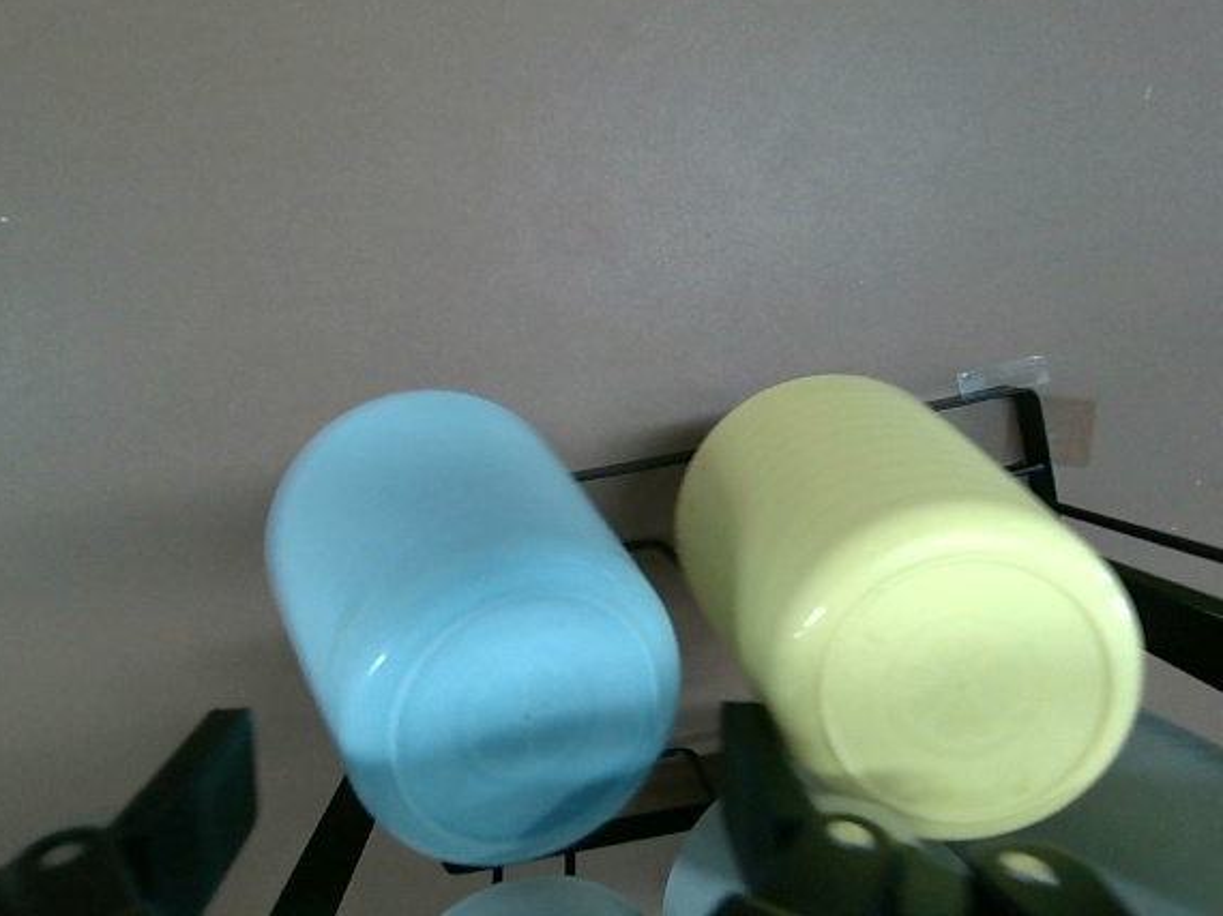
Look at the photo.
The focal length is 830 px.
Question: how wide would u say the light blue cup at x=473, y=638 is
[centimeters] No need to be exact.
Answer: 6

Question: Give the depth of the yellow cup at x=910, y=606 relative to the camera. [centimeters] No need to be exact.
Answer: 13

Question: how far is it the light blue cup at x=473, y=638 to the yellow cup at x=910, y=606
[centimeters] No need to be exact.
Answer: 7

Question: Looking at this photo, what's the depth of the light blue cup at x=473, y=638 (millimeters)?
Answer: 131

